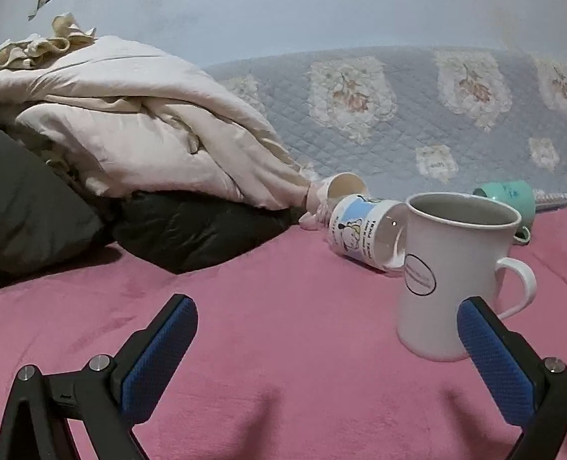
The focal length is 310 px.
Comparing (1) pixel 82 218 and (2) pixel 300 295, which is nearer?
(2) pixel 300 295

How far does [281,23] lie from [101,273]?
68.6 cm

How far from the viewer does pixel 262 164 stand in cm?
45.8

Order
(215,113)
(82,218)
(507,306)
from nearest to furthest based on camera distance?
(507,306) < (82,218) < (215,113)

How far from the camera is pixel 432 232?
0.17 m

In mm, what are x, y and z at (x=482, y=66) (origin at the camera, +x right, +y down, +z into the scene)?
(448, -375, 525)

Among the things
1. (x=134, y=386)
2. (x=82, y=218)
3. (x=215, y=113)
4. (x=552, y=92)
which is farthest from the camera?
(x=552, y=92)

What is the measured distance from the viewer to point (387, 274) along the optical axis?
0.32m

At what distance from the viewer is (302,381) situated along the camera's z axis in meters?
0.19

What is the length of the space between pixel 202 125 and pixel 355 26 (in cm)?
49.6

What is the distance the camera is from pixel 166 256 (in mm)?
390

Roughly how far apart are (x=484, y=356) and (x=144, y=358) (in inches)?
4.07

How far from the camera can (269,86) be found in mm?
639

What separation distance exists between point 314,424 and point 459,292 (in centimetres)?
11.8

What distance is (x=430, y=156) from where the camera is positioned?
571mm

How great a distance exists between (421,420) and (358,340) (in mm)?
90

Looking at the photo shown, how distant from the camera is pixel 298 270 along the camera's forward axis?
35.6cm

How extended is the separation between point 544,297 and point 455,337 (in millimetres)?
168

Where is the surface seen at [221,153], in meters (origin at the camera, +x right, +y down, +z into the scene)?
(-0.090, -0.107, 0.423)

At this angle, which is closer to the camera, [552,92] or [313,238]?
[313,238]

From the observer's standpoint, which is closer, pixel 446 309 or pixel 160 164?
pixel 446 309

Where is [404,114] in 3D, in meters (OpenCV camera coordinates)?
(0.253, -0.244, 0.584)

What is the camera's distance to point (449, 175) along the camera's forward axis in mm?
556
